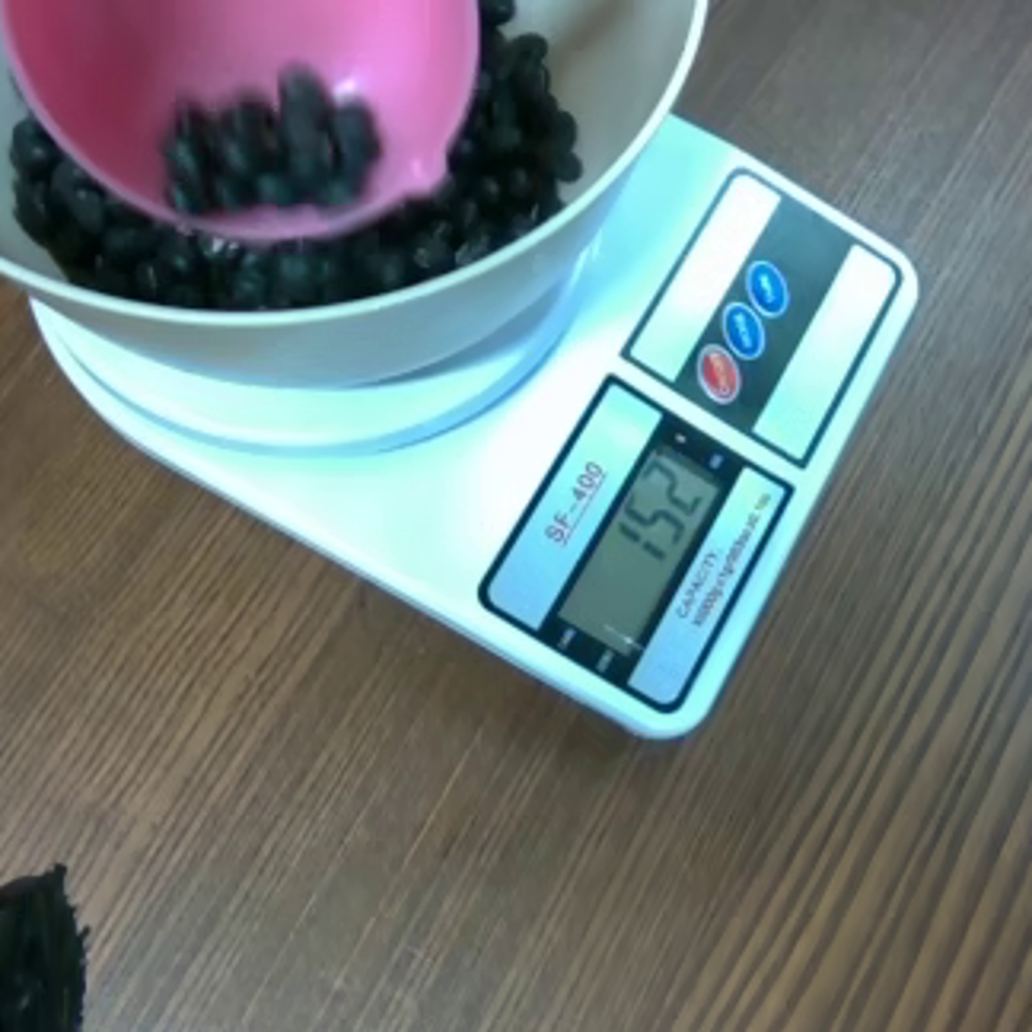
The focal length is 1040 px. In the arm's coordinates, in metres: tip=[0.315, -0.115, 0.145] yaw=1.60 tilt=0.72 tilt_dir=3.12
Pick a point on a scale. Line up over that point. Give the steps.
Scale: pixel (565, 482)
Spot straight below the gripper: (550, 886)
Error right in the image ≈ 0.002 m
Error up in the image ≈ 0.095 m
Image right, in the arm's axes = (cos(yaw), sin(yaw)) = (cos(1.60), sin(1.60)) = (-0.029, 1.000)
Image up, in the arm's axes = (-sin(yaw), cos(yaw)) = (-1.000, -0.029)
Move = error right × image right + error up × image up = 0.002 × (-0.029, 1.000) + 0.095 × (-1.000, -0.029) = (-0.095, -0.001) m
Goal = tip + move = (0.315, -0.115) + (-0.095, -0.001) = (0.220, -0.116) m
Distance to move = √((-0.095)² + (-0.001)²) = 0.095 m
Lined up before moving (within 0.02 m)? 0.095 ≥ 0.02, so no
